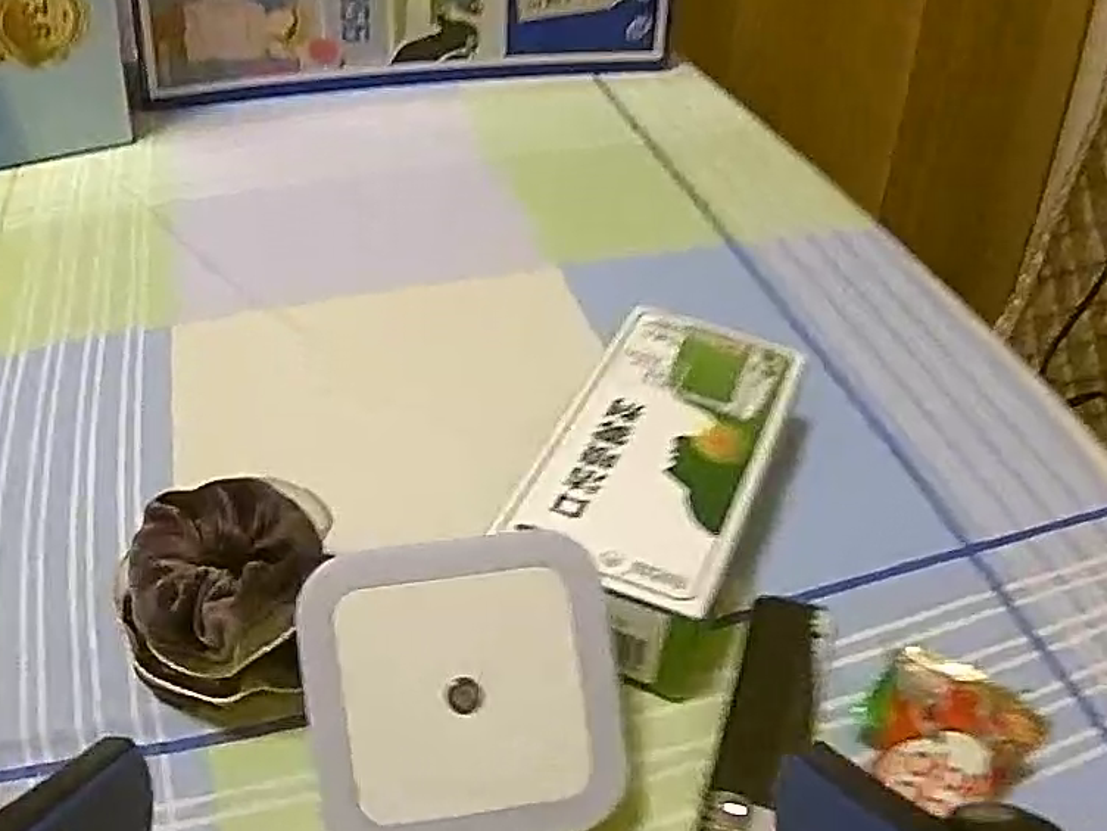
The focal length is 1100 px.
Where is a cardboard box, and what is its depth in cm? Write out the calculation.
Pixel: (654, 466)
Endpoints: (540, 454), (743, 528)
Apparent size = sqrt((743 - 540)^2 + (528 - 454)^2) = 216 px
Physical size: about 5.6 cm
Distance = focal length * physical size / apparent size = 1100 * 5.6 / 216 = 28.5 cm
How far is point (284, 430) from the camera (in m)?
0.338
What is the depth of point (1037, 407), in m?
0.356
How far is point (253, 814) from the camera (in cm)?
24.0
